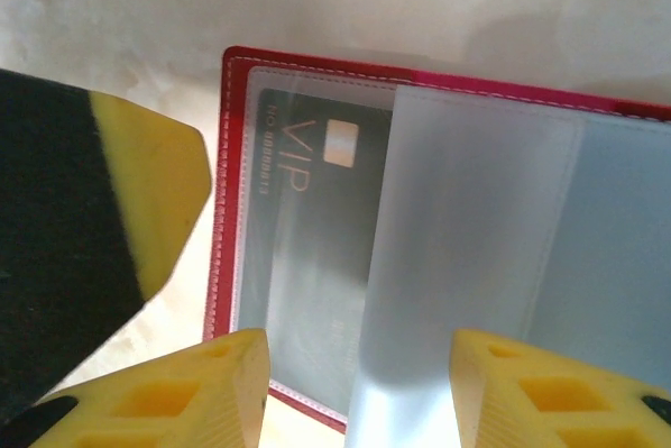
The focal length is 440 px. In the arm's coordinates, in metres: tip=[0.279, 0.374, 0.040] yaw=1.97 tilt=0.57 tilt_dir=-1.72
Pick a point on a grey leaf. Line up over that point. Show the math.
Grey leaf: at (447, 246)
Where the gripper would land: (391, 319)
Gap right in the image ≈ 0.013 m
Gap up in the image ≈ 0.020 m
Image right, in the arm's axes = (cos(yaw), sin(yaw)) = (cos(1.97), sin(1.97)) = (-0.389, 0.921)
Image up, in the arm's axes = (-sin(yaw), cos(yaw)) = (-0.921, -0.389)
Move = gap right · image right + gap up · image up = 0.013 · (-0.389, 0.921) + 0.020 · (-0.921, -0.389) = (-0.023, 0.004) m
Goal = tip + move = (0.279, 0.374) + (-0.023, 0.004) = (0.256, 0.378) m
Distance to move = √((-0.023)² + 0.004²) = 0.023 m
Lined up already (within 0.02 m)? 0.023 ≥ 0.02, so no
